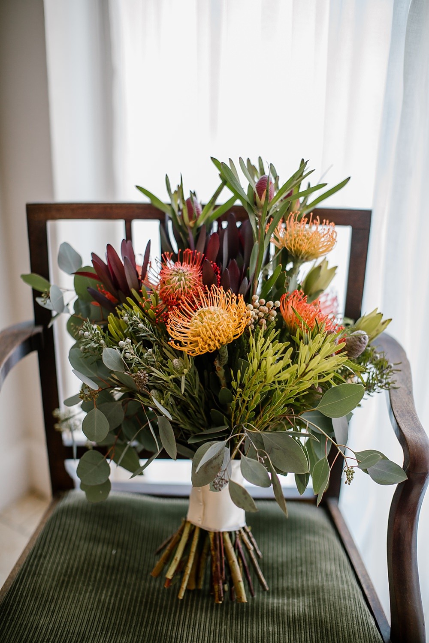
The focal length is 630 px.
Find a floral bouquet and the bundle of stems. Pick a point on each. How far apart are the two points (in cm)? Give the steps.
Floral bouquet: at (222, 364), depth ≈ 66.0 cm
Bundle of stems: at (213, 557), depth ≈ 77.9 cm
Difference in the image plane ≈ 24.8 cm
Depth difference = 77.9 - 66.0 = 11.9 cm
Straight-line distance = sqrt(difference in the image plane^2 + depth difference^2) = sqrt(24.8^2 + 11.9^2) = 27.5 cm
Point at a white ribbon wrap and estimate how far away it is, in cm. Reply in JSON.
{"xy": [216, 506], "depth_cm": 77.1}
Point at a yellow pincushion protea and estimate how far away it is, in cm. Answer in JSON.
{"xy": [208, 321], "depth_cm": 60.9}
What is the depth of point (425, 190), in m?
0.894
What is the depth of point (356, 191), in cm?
98.1
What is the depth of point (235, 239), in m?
0.747
